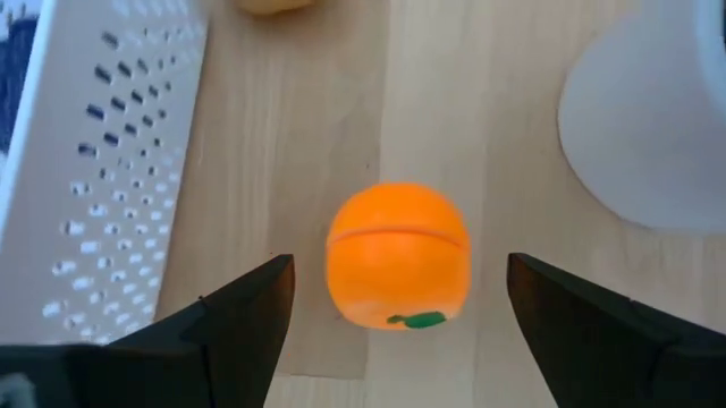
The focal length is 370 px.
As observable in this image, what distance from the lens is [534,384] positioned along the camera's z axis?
0.152m

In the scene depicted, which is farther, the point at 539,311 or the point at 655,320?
the point at 539,311

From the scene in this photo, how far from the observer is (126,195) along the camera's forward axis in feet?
0.394

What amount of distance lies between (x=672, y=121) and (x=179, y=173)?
17.7 centimetres

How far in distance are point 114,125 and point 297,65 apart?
0.086 metres

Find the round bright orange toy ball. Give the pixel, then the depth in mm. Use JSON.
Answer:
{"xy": [398, 255], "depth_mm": 115}

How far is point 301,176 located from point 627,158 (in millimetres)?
127

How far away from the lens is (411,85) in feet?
0.548

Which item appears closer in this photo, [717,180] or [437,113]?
[717,180]

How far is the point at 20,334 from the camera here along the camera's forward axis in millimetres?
87

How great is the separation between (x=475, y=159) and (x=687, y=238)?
0.097 metres

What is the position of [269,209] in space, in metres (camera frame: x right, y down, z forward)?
(-0.043, 0.002, 0.163)

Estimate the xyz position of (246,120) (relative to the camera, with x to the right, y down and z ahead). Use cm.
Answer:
(-5.5, -3.9, 16.8)

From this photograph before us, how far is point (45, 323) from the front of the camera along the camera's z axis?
0.094 metres

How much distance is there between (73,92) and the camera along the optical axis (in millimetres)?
91

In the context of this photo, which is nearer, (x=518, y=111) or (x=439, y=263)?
(x=439, y=263)

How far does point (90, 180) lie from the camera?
0.334ft

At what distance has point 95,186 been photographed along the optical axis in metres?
0.105
